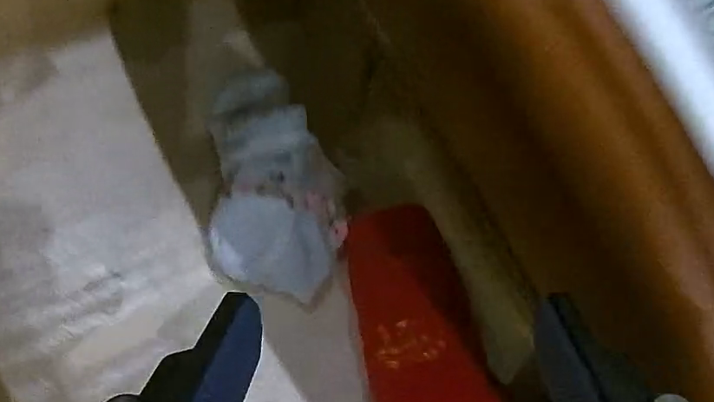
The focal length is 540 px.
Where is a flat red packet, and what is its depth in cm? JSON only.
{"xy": [421, 339], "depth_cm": 25.4}
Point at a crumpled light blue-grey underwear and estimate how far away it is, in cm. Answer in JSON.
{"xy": [273, 217], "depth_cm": 24.6}
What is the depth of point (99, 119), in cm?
24.5
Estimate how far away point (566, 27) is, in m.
0.102
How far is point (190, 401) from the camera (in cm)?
7.6
